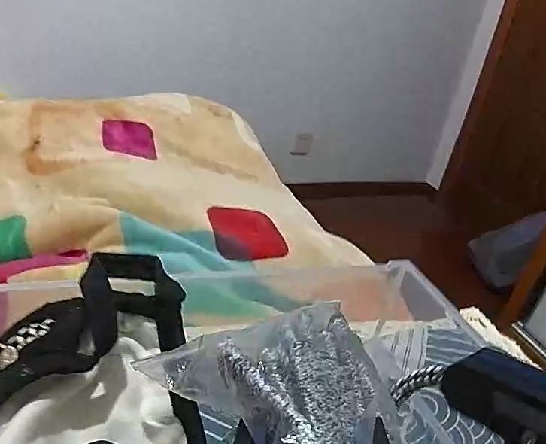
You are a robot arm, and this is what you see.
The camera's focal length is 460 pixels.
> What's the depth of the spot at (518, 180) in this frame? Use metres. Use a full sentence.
Measured from the camera, the spot at (518, 180) is 1.867 metres away.
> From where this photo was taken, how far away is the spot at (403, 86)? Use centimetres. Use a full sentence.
The range from the camera to the spot at (403, 86) is 195.4 centimetres.
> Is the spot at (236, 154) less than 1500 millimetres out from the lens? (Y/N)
Y
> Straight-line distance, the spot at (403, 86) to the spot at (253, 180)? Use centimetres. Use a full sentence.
The direct distance between the spot at (403, 86) and the spot at (253, 180) works out to 147.7 centimetres.
